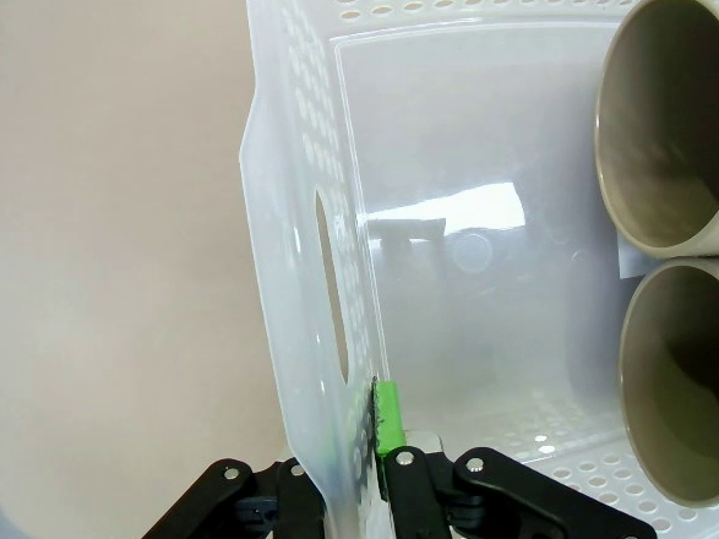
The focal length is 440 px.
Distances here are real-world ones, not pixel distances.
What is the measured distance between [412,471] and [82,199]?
9.85 inches

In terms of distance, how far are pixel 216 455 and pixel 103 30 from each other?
0.906 feet

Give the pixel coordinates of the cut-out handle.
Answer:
(332, 288)

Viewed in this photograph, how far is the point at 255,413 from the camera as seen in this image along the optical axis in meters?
0.23

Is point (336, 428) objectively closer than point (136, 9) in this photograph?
Yes

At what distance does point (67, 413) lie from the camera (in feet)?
0.85

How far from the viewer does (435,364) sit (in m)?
0.20

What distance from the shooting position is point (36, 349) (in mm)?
260

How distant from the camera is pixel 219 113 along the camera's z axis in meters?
0.21

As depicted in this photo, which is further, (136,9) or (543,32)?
(136,9)

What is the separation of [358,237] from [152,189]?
123 millimetres

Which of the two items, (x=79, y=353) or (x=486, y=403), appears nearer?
(x=486, y=403)

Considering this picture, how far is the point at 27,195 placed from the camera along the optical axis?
24.8cm

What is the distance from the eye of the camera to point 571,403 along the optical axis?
0.20 metres

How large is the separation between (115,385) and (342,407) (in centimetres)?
20.7

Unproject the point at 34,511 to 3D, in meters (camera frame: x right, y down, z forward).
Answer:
(-0.300, 0.227, 0.288)

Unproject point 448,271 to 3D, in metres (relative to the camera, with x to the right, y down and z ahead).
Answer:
(0.041, 0.001, 0.200)

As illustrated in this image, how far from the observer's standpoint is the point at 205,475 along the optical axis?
93mm
